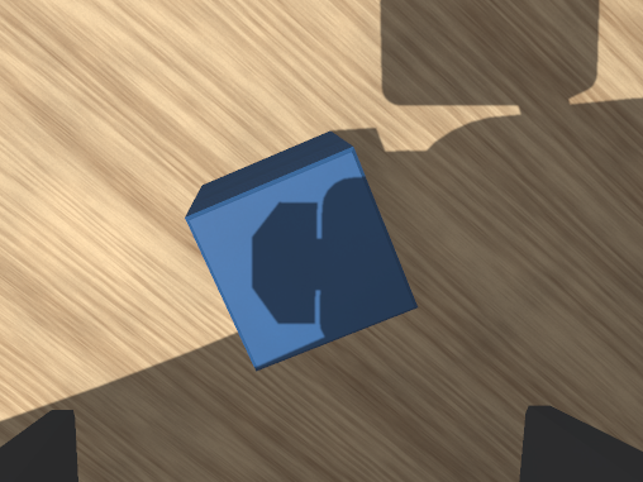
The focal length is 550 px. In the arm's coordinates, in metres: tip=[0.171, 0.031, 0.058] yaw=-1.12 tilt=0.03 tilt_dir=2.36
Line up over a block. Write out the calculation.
Block: pixel (299, 249)
Spot straight below the gripper: (278, 256)
Gap right in the picture ≈ 0.008 m
Gap up in the picture ≈ 0.002 m
Picture right, in the arm's axes = (cos(yaw), sin(yaw)) = (cos(-1.12), sin(-1.12)) = (0.436, -0.900)
Picture up, in the arm's axes = (-sin(yaw), cos(yaw)) = (0.900, 0.436)
Move = gap right × picture right + gap up × picture up = 0.008 × (0.436, -0.900) + 0.002 × (0.900, 0.436) = (0.005, -0.006) m
Goal = tip + move = (0.171, 0.031) + (0.005, -0.006) = (0.176, 0.025) m
Distance to move = √(0.005² + (-0.006)²) = 0.008 m
Lined up before moving (within 0.02 m)? 0.008 < 0.02, so yes
